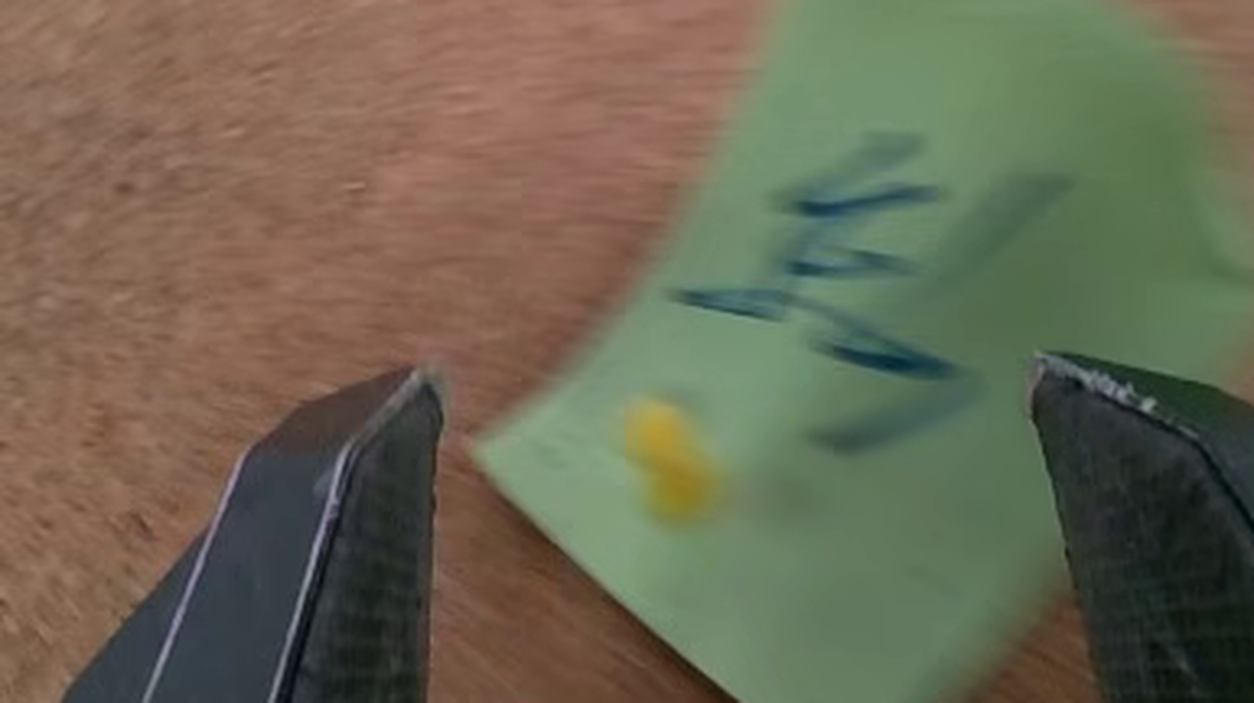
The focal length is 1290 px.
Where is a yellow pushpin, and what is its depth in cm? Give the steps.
Pixel: (662, 460)
Opposite edges: (639, 400), (697, 517)
Span in pixels = √((697 − 639)² + (517 − 400)²) = 131 px
Actual span ≈ 1.4 cm
Depth = focal length × actual span ÷ span in pixels = 1290 × 1.4 ÷ 131 = 13.8 cm
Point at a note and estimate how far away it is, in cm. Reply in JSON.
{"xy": [955, 411], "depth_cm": 12.9}
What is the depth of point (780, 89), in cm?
14.9
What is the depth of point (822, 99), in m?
0.145
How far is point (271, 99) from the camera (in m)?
0.167
